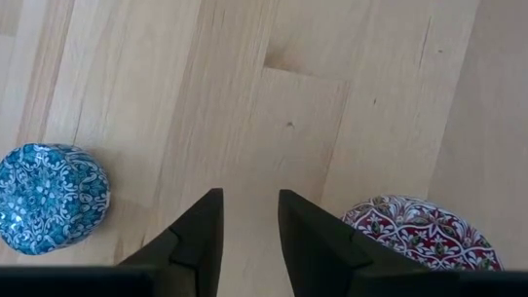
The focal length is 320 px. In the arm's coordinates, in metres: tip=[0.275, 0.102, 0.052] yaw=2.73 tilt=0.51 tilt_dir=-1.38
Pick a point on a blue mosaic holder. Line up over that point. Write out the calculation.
Blue mosaic holder: at (49, 199)
Going straight down, the gripper lands at: (278, 192)
Gap right in the picture ≈ -0.114 m
Gap up in the picture ≈ -0.004 m
Picture right, in the arm's axes = (cos(yaw), sin(yaw)) = (cos(2.73), sin(2.73)) = (-0.916, 0.400)
Picture up, in the arm's axes = (-sin(yaw), cos(yaw)) = (-0.400, -0.916)
Move = gap right * picture right + gap up * picture up = -0.114 * (-0.916, 0.400) + (-0.004) * (-0.400, -0.916) = (0.106, -0.042) m
Goal = tip + move = (0.275, 0.102) + (0.106, -0.042) = (0.381, 0.060) m
Length of the move = sqrt(0.106^2 + (-0.042)^2) = 0.114 m
Lined up already (within 0.02 m)? 0.114 >= 0.02, so no
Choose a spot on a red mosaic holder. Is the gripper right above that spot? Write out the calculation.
Red mosaic holder: at (421, 234)
Going straight down, the gripper lands at: (278, 192)
Gap right in the picture ≈ 0.056 m
Gap up in the picture ≈ -0.011 m
Picture right, in the arm's axes = (cos(yaw), sin(yaw)) = (cos(2.73), sin(2.73)) = (-0.916, 0.400)
Picture up, in the arm's axes = (-sin(yaw), cos(yaw)) = (-0.400, -0.916)
Move = gap right * picture right + gap up * picture up = 0.056 * (-0.916, 0.400) + (-0.011) * (-0.400, -0.916) = (-0.047, 0.032) m
Goal = tip + move = (0.275, 0.102) + (-0.047, 0.032) = (0.228, 0.134) m
Length of the move = sqrt((-0.047)^2 + 0.032^2) = 0.057 m
Lined up (within 0.02 m)? 0.057 >= 0.02, so no
